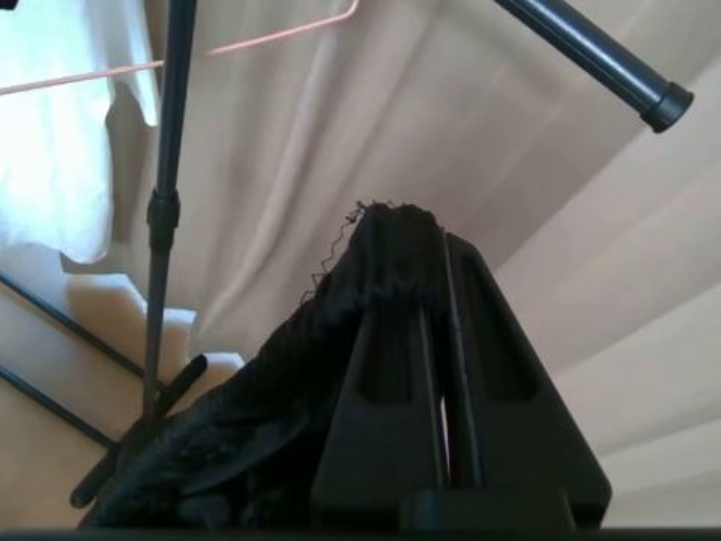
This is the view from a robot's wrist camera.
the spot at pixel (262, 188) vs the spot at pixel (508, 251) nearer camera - The spot at pixel (508, 251).
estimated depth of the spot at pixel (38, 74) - 25 inches.
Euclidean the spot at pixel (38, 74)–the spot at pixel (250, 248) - 16 inches.
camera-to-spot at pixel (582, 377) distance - 28 inches.
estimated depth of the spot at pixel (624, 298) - 23 inches.
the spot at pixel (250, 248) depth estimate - 36 inches.
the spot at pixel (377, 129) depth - 25 inches.
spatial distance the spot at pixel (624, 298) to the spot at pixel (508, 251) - 6 inches.
